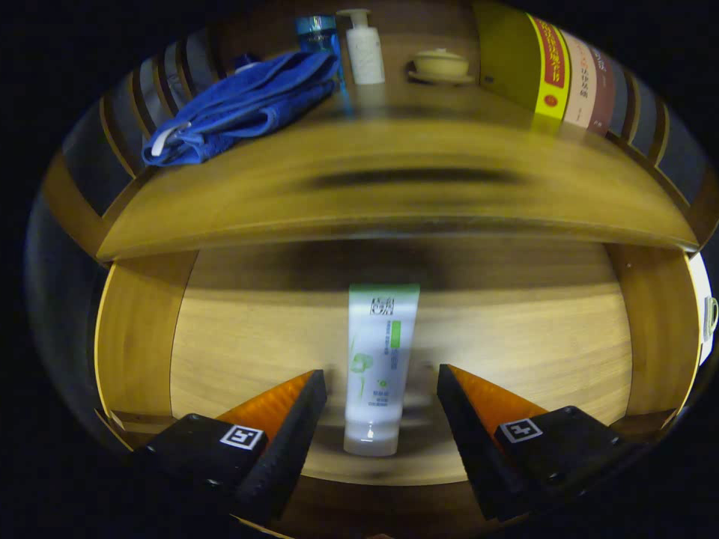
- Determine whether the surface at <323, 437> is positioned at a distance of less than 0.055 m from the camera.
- no
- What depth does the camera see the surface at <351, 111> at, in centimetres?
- about 15 cm
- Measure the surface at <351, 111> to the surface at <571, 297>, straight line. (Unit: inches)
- about 10 in
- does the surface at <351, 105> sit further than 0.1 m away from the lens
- yes
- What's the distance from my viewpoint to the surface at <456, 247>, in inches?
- about 8 in
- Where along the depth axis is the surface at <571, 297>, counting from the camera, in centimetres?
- about 15 cm
